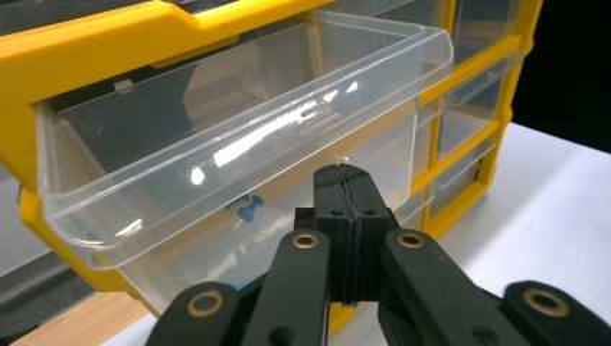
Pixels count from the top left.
**Question:** The surface at column 169, row 36 and the surface at column 492, row 238: which is further from the camera?
a: the surface at column 169, row 36
b: the surface at column 492, row 238
**Answer:** b

**Question:** If you measured from the camera, would the surface at column 470, row 228 or the surface at column 332, row 32 be closer?
a: the surface at column 332, row 32
b: the surface at column 470, row 228
**Answer:** a

**Question:** Between the surface at column 470, row 228 and the surface at column 65, row 55, how far is it?
a: 1.714 m
b: 0.206 m
c: 0.417 m
d: 0.845 m
**Answer:** c

**Question:** Where along the depth axis is the surface at column 379, row 15, counting from the camera?
a: 0.178 m
b: 0.344 m
**Answer:** a

**Question:** Relative to the camera, is the surface at column 65, row 55 nearer than the surface at column 555, row 185?
a: No
b: Yes
**Answer:** b

